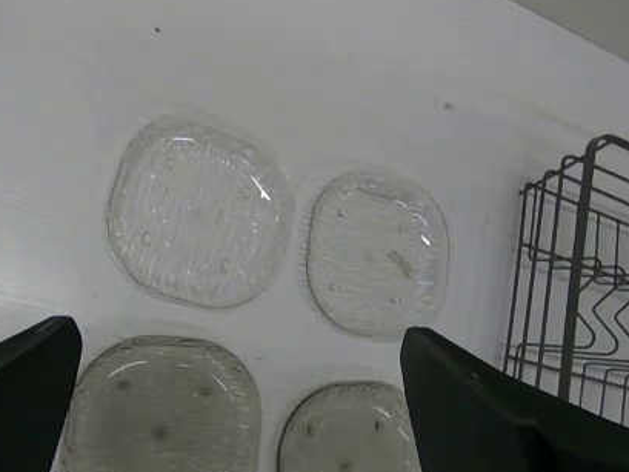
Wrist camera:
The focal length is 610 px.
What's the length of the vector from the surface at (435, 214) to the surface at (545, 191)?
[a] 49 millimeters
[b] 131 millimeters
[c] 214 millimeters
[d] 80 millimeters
b

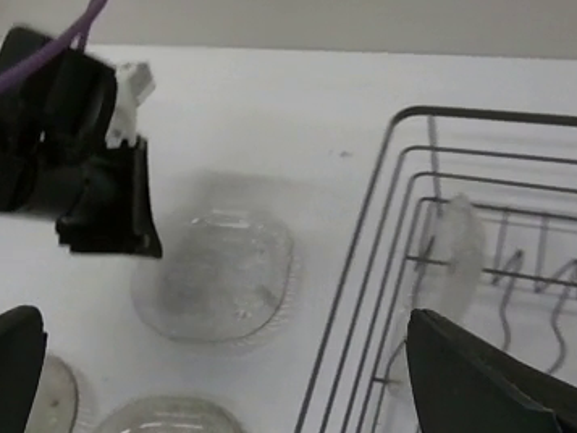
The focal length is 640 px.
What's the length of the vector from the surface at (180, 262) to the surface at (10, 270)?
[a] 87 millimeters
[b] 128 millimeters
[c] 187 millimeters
c

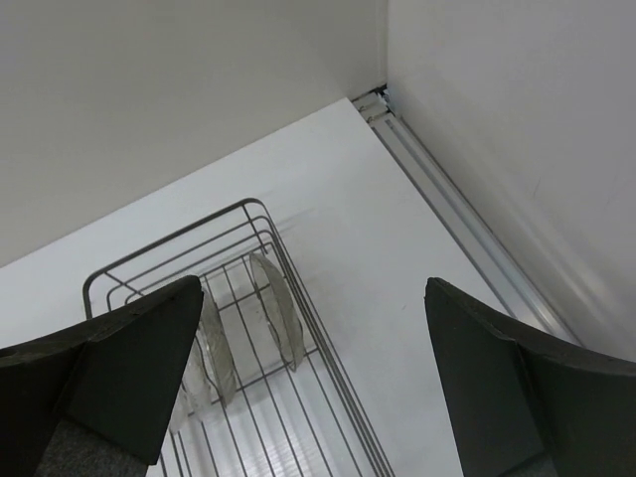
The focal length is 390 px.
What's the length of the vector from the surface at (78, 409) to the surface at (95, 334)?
17 millimeters

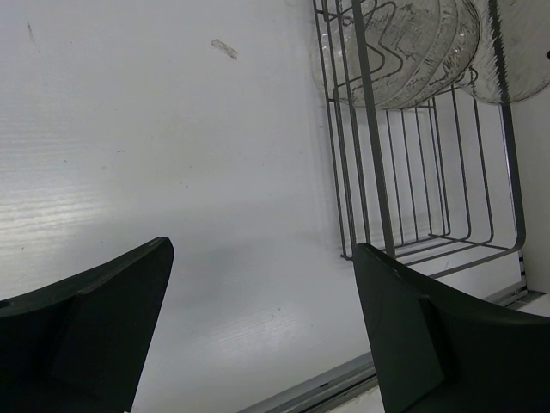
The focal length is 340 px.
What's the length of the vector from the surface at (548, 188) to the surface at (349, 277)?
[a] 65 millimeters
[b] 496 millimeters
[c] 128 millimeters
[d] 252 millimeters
b

